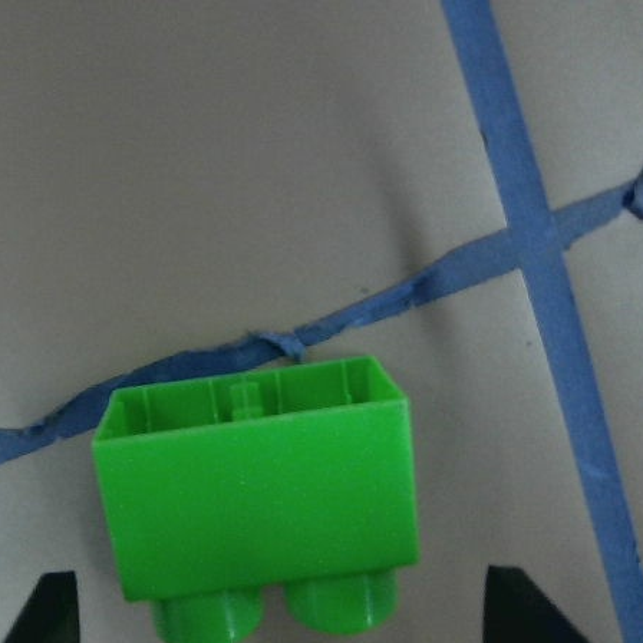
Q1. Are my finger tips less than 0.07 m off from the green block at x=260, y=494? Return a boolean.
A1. True

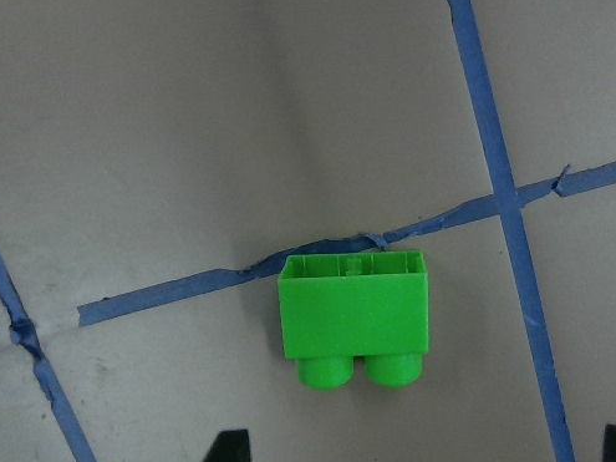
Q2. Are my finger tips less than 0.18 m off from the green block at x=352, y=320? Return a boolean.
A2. True

